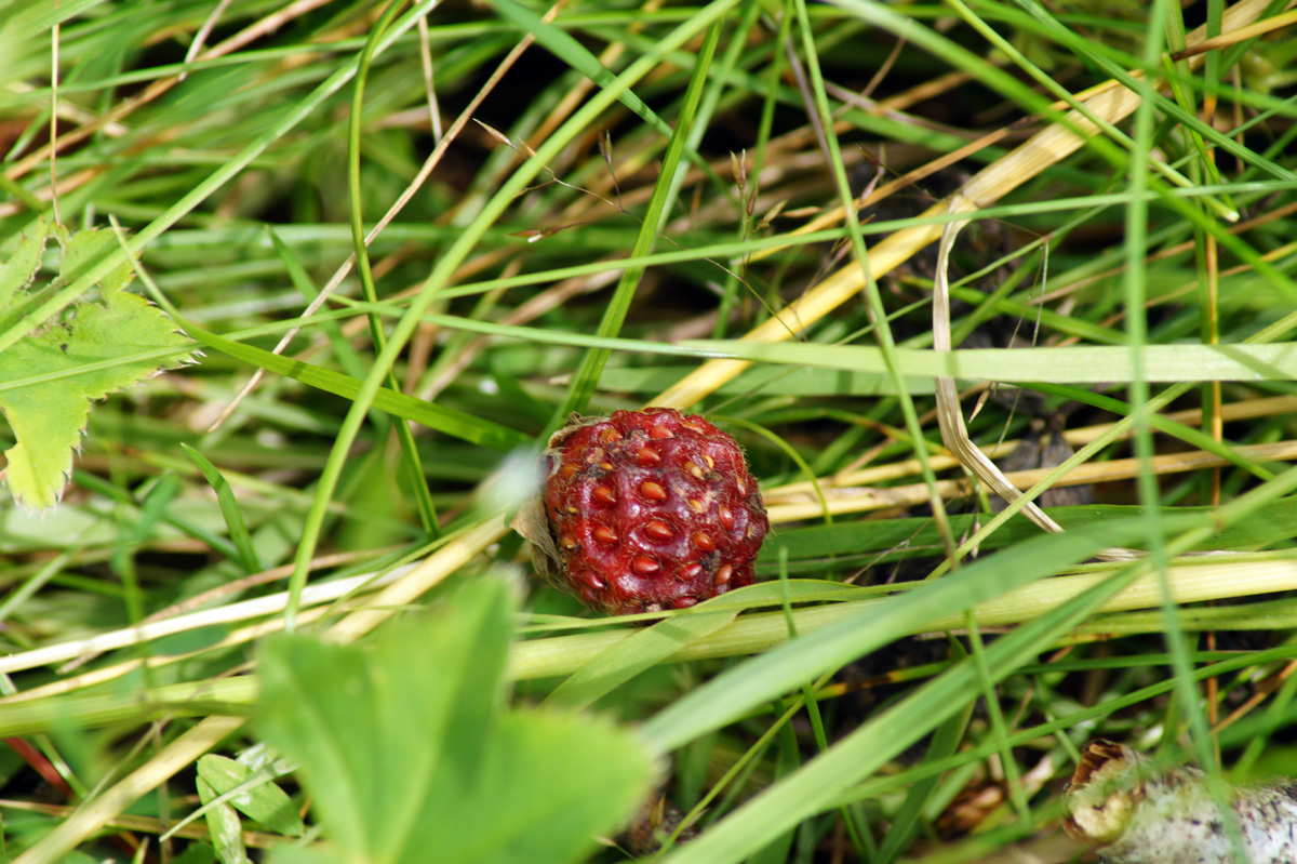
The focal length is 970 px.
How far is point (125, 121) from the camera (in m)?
0.089
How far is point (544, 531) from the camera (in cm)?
6.4
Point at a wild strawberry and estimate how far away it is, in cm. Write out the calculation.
Position in the image: (651, 510)
Endpoints: (545, 487), (763, 536)
Size in pixels = √((763 - 545)² + (536 - 487)²) = 223 px
Actual size ≈ 1.4 cm
Distance from the camera = focal length × actual size / size in pixels = 970 × 1.4 / 223 = 6.1 cm
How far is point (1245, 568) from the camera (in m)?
0.057
